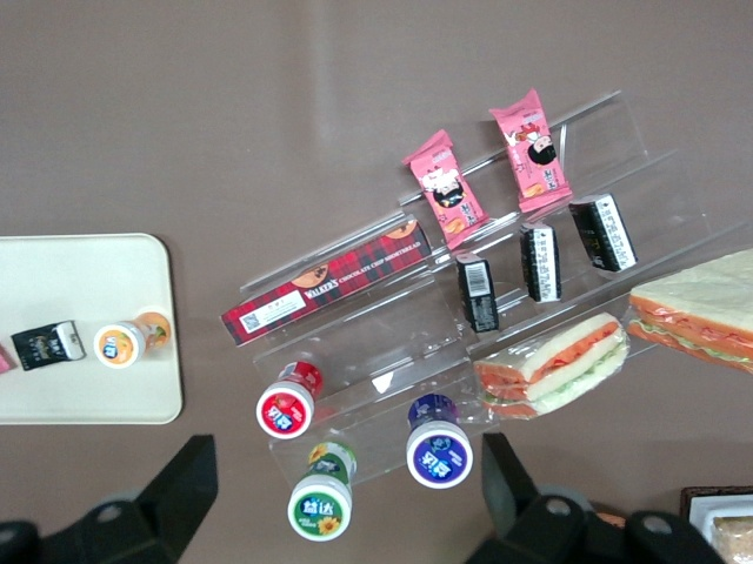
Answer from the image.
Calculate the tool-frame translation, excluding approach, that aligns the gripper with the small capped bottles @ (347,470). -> 2.5 cm left, 16.4 cm down.
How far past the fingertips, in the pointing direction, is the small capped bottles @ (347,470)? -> 26.3 cm.
